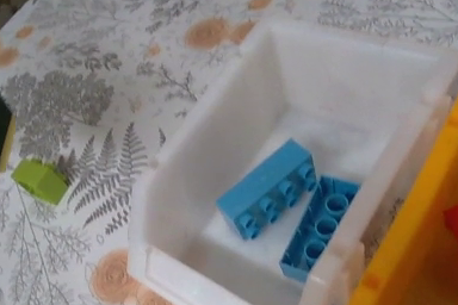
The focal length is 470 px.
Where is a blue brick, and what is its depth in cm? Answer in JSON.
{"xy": [272, 187], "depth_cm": 28.2}
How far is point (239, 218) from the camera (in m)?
0.28
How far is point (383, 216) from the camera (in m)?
0.21
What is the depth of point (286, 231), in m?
0.30
